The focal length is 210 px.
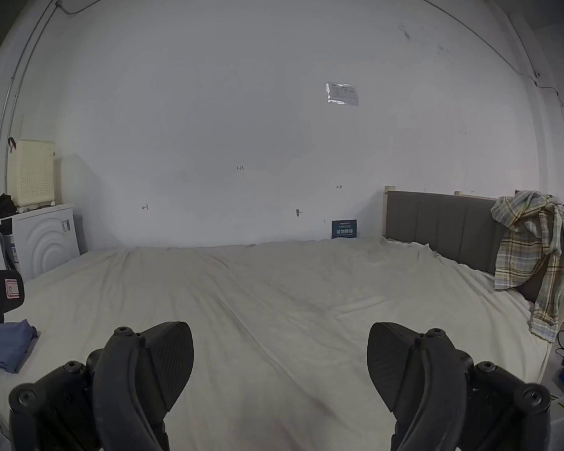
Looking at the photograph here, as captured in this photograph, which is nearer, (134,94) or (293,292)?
(293,292)

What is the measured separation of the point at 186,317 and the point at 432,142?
1909 mm

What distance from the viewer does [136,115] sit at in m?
1.03

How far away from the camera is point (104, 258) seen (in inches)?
34.42

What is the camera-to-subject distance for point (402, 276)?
2.136ft

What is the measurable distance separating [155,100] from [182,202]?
28.19 inches

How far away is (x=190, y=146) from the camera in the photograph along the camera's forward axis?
3.692 ft

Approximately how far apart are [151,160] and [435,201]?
1.58m

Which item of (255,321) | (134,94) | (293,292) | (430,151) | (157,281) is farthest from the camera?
(430,151)

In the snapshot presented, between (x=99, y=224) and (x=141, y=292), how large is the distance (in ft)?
3.35

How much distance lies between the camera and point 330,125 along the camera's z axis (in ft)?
3.96

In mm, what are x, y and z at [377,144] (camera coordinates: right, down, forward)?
(648, -556, 1263)

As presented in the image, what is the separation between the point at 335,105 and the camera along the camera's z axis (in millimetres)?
1189

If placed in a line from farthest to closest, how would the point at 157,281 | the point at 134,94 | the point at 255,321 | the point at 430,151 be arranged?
the point at 430,151 → the point at 134,94 → the point at 157,281 → the point at 255,321

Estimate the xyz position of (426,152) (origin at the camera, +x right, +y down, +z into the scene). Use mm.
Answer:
(1129, -576, 1315)

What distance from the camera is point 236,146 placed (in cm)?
116.4

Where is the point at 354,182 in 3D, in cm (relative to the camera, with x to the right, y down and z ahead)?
(47.4, -27.9, 128.8)

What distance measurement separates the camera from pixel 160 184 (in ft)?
3.74

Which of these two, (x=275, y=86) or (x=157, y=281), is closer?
(x=157, y=281)

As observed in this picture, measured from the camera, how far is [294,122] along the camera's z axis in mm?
1180

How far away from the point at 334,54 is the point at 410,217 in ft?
3.97

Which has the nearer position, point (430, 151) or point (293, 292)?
point (293, 292)

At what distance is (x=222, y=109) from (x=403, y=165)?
1285mm
